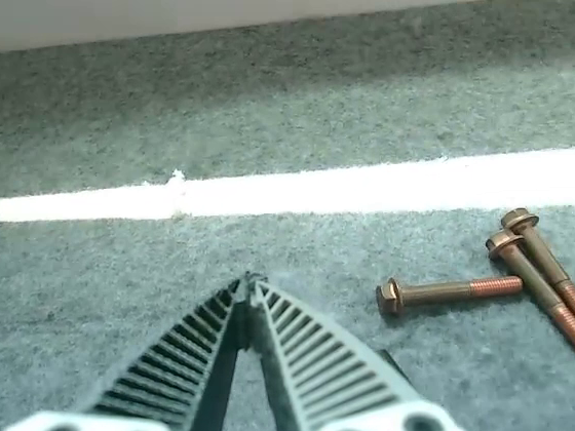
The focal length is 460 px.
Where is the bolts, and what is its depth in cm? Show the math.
Pixel: (446, 291)
Edges: (377, 296), (516, 294)
Span in pixels = sqrt((516 - 377)**2 + (296 - 294)**2) = 139 px
True span ~ 7.4 cm
Depth = focal length * true span / span in pixels = 460 * 7.4 / 139 = 24.5 cm
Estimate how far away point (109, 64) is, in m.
0.419
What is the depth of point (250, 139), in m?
0.339
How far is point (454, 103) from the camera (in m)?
0.343
